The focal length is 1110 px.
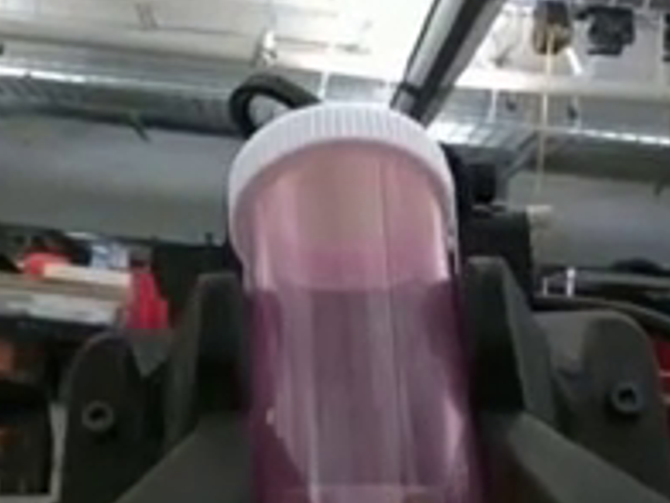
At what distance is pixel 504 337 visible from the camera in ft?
0.363

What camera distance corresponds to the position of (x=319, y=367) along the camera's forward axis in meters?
0.106

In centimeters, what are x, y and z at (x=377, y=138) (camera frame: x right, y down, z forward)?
(0.4, -1.2, 12.2)

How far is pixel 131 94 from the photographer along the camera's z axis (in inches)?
193.41

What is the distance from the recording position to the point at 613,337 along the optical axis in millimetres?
183

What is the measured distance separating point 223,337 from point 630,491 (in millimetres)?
42

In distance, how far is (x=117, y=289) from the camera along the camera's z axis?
2730 mm

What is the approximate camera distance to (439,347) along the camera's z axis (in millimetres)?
110

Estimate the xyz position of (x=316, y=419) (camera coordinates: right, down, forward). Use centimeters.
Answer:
(-0.2, 1.6, 10.2)

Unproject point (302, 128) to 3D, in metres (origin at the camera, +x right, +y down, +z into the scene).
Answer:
(-0.004, -0.013, 0.122)

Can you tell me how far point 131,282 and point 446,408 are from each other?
2726 mm

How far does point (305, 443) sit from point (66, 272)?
8.876 feet

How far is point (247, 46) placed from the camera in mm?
4755

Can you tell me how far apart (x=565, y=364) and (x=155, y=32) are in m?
4.715

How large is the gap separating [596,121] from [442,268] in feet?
16.024

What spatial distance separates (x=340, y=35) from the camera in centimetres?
468.4

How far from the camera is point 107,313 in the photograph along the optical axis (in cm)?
267.7
